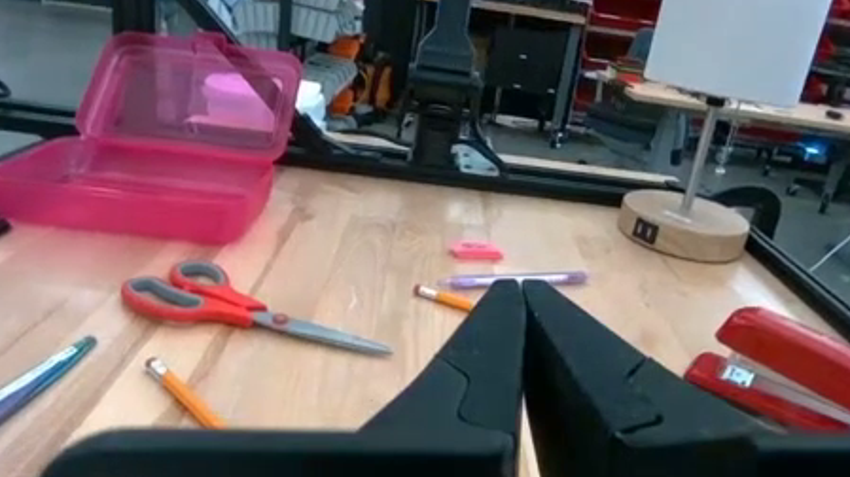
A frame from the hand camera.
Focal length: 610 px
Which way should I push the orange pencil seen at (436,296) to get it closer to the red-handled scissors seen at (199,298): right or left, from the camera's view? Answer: Left
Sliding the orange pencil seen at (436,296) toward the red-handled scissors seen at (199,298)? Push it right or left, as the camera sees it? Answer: Left
